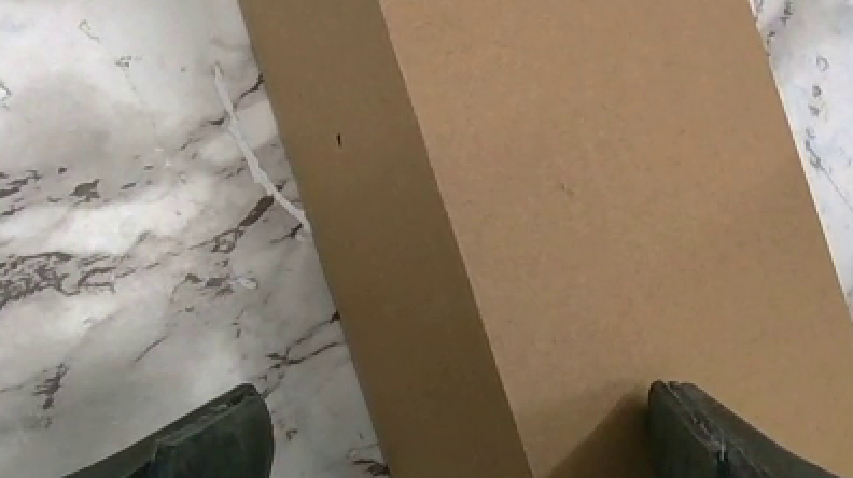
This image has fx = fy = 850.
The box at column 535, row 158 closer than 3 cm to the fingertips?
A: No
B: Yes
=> A
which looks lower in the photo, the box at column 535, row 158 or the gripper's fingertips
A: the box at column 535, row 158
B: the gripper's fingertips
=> B
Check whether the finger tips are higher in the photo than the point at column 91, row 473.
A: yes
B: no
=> A
